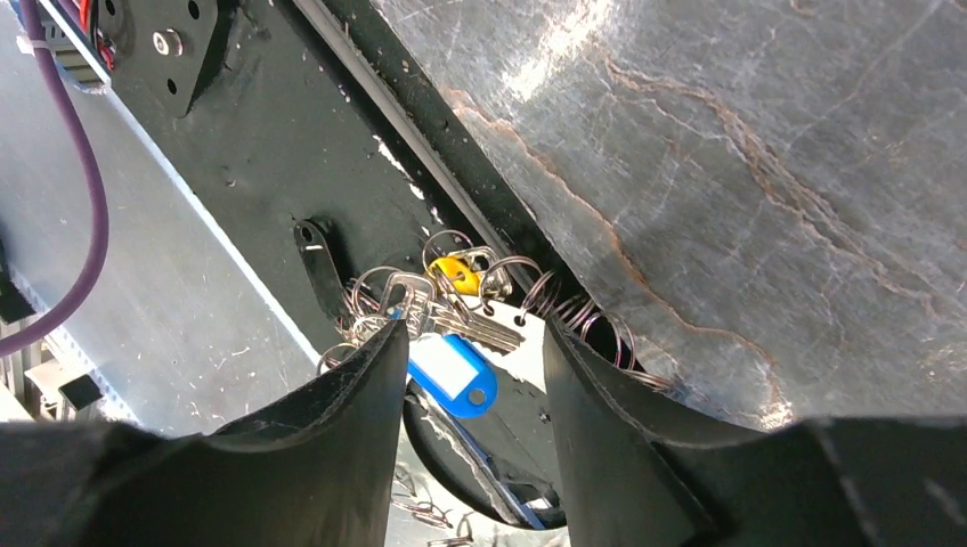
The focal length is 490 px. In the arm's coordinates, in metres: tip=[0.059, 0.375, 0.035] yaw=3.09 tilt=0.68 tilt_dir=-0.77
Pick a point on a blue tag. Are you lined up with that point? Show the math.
Blue tag: pixel (452, 373)
Going straight down, the gripper lands at: (504, 306)
Gap right in the picture: about -0.017 m
Gap up in the picture: about -0.028 m
Picture right, in the arm's axes = (cos(yaw), sin(yaw)) = (cos(3.09), sin(3.09)) = (-0.999, 0.052)
Picture up, in the arm's axes = (-sin(yaw), cos(yaw)) = (-0.052, -0.999)
Move = gap right * picture right + gap up * picture up = -0.017 * (-0.999, 0.052) + (-0.028) * (-0.052, -0.999) = (0.018, 0.027) m
Target = tip + move = (0.059, 0.375) + (0.018, 0.027) = (0.077, 0.402) m
Distance to move = sqrt(0.018^2 + 0.027^2) = 0.032 m
Lined up (within 0.02 m)? 0.032 >= 0.02, so no
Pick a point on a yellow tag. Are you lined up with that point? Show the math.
Yellow tag: pixel (464, 278)
Going straight down, the gripper lands at: (504, 306)
Gap right in the picture: about -0.015 m
Gap up in the picture: about 0.006 m
Picture right, in the arm's axes = (cos(yaw), sin(yaw)) = (cos(3.09), sin(3.09)) = (-0.999, 0.052)
Picture up, in the arm's axes = (-sin(yaw), cos(yaw)) = (-0.052, -0.999)
Move = gap right * picture right + gap up * picture up = -0.015 * (-0.999, 0.052) + 0.006 * (-0.052, -0.999) = (0.015, -0.007) m
Target = tip + move = (0.059, 0.375) + (0.015, -0.007) = (0.074, 0.368) m
Distance to move = sqrt(0.015^2 + (-0.007)^2) = 0.017 m
Lined up (within 0.02 m)? 0.017 < 0.02, so yes
